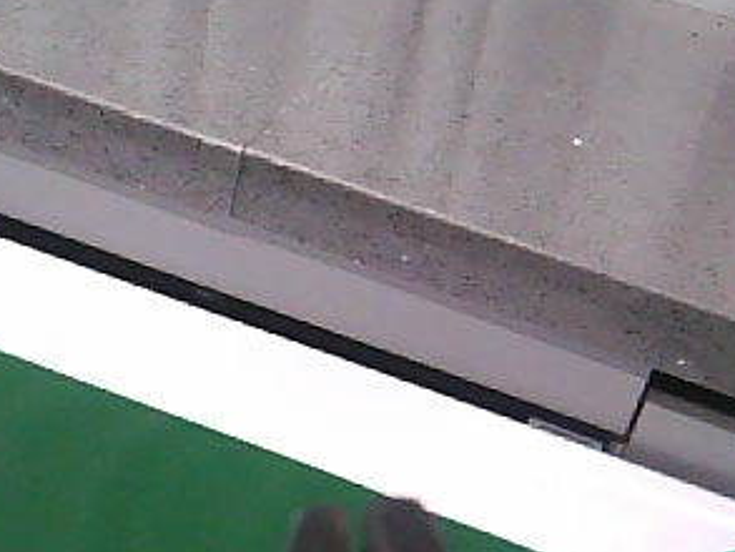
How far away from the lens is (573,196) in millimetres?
649

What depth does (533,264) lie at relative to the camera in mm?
583

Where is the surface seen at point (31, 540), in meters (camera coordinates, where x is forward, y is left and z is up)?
(0.374, 0.101, -0.080)

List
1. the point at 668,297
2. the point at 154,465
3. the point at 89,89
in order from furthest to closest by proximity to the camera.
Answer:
the point at 89,89 > the point at 668,297 > the point at 154,465

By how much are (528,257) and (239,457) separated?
0.21 m

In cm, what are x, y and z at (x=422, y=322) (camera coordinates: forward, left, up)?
(61.9, -2.8, -2.3)

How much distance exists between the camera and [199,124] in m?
0.61

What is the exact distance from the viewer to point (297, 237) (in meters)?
0.61

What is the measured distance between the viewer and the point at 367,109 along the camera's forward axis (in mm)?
687

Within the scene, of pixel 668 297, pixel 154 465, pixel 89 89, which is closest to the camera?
pixel 154 465

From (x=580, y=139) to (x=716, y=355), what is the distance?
19.5 cm

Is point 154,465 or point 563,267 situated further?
point 563,267

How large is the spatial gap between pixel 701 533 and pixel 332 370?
192 mm

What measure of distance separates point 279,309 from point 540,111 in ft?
0.74

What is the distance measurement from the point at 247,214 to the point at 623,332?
19.1cm

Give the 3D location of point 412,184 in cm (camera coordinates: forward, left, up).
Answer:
(61.3, -2.2, 4.6)

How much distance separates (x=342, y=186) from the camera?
592 millimetres

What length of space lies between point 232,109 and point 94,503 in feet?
0.95

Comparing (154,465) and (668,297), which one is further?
(668,297)

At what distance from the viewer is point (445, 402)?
62.1 centimetres

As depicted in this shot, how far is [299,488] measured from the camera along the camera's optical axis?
1.394 ft

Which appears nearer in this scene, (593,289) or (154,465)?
(154,465)

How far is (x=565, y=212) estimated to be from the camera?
629 mm
